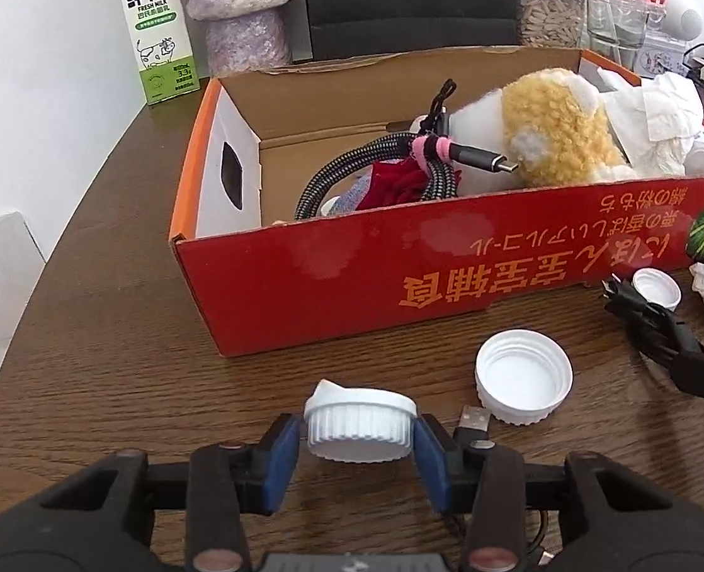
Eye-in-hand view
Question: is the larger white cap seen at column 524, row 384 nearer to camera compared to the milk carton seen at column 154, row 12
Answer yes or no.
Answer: Yes.

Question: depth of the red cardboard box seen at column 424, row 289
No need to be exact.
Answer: 21 centimetres.

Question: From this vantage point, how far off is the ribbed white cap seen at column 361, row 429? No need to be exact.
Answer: 14 centimetres.

